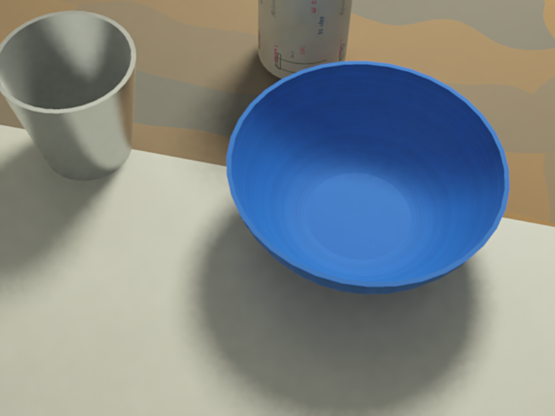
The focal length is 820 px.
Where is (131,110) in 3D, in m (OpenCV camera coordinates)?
(-0.098, -0.066, 0.549)

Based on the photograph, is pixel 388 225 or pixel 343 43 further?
pixel 343 43

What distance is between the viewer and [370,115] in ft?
1.894

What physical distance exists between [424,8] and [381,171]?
182mm

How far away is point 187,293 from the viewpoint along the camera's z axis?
0.526m

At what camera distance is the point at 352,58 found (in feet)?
2.126

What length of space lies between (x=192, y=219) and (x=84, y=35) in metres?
0.146

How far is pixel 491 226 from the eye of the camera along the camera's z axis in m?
0.487

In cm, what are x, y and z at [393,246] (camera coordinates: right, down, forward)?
(7.7, 2.6, 54.4)

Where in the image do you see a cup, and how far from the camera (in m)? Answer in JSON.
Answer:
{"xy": [69, 78], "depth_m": 0.581}

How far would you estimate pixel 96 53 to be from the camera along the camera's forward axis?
56.5 cm

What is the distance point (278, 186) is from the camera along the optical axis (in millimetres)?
558

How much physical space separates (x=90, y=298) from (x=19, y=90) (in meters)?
0.149

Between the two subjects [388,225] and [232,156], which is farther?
[388,225]

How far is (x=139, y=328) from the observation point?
511mm

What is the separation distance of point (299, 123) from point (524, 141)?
0.171 m

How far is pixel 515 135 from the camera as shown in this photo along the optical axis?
23.86 inches

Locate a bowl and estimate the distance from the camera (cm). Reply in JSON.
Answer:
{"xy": [367, 176], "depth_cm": 57.6}

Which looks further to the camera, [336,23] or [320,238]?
[336,23]
